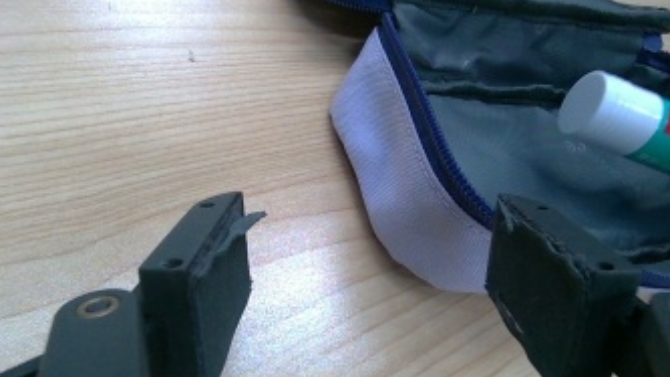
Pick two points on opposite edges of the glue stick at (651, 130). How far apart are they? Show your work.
True size ≈ 2.5 cm
Edge pixels: (640, 162), (664, 98)
Size in pixels = √((664 − 640)² + (162 − 98)²) = 68 px
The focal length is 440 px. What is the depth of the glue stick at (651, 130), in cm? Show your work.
Depth = focal length × true size ÷ size in pixels = 440 × 2.5 ÷ 68 = 16.2 cm
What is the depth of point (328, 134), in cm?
17.4
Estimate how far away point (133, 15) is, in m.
0.173
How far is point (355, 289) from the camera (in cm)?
14.2
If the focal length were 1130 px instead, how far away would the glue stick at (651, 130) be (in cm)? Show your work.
Depth = focal length × true size ÷ size in pixels = 1130 × 2.5 ÷ 68 = 41.5 cm
